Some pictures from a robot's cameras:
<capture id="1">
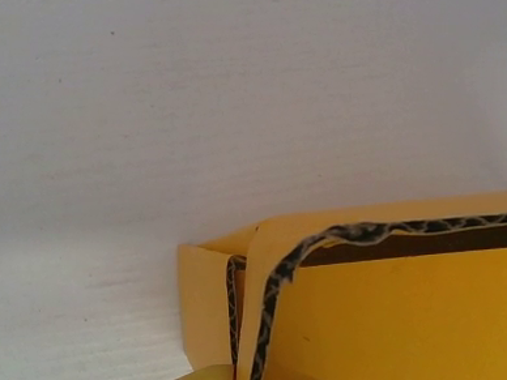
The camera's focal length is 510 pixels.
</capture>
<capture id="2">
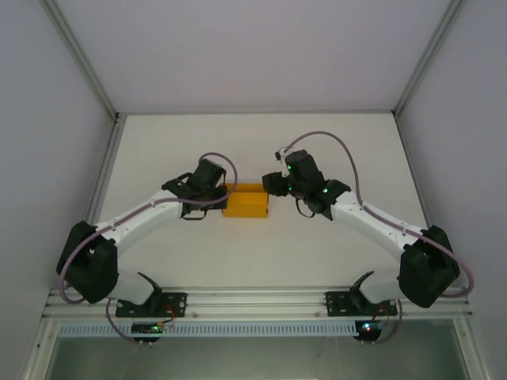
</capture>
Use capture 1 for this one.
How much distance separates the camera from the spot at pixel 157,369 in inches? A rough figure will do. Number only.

7

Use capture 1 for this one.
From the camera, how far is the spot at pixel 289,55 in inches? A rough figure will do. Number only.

8

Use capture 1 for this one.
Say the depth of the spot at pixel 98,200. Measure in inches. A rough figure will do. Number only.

7

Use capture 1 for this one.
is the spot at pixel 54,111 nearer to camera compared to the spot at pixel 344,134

Yes.

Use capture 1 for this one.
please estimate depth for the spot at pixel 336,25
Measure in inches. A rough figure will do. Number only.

8

